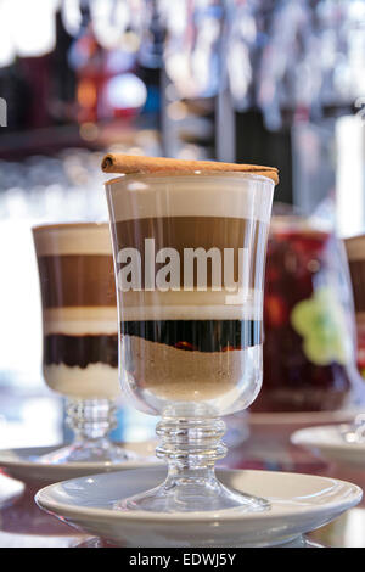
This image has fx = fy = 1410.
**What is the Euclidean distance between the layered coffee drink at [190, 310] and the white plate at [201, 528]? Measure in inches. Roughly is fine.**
Approx. 5 inches

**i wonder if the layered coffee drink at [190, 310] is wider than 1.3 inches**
Yes

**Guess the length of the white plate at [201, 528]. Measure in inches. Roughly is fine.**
Approx. 5 inches

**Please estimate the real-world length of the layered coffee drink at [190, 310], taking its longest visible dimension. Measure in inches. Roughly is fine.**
Approx. 6 inches

